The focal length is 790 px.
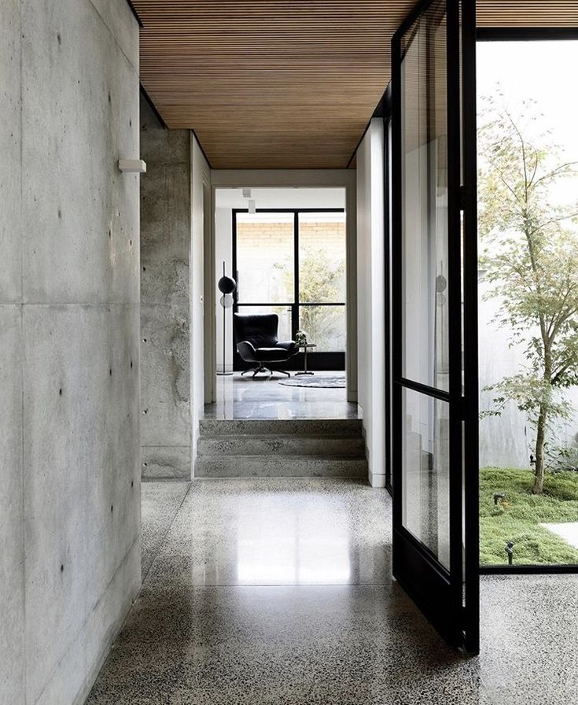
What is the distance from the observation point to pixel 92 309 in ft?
9.47

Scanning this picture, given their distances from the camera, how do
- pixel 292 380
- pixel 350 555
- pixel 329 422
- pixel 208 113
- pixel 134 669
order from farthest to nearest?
1. pixel 292 380
2. pixel 329 422
3. pixel 208 113
4. pixel 350 555
5. pixel 134 669

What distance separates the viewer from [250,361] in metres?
12.0

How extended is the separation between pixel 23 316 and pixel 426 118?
2173 mm

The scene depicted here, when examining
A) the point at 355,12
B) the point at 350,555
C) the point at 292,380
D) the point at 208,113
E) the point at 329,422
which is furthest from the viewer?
the point at 292,380

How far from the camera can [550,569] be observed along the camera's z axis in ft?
13.3

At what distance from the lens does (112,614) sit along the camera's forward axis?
3.21m

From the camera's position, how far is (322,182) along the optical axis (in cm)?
835

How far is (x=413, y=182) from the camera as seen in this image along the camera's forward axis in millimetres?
3760

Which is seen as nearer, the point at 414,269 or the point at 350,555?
the point at 414,269

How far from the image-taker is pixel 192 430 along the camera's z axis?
6.50 metres

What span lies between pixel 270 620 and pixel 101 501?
0.99 metres

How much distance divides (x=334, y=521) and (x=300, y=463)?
1.47m

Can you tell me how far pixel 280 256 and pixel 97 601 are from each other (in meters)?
10.8

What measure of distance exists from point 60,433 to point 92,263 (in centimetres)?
72

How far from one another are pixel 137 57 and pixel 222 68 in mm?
900

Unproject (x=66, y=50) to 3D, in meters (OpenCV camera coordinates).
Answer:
(-0.72, -0.98, 2.56)

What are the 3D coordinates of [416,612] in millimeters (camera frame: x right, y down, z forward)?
(575, 1174, 3551)

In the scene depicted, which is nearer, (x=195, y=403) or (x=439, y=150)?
(x=439, y=150)

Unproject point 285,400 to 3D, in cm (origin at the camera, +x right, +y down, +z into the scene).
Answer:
(-4, 54, 879)

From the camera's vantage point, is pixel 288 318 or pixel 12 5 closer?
pixel 12 5

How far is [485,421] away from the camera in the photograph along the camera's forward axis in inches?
157

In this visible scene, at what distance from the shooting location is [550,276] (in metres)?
3.98
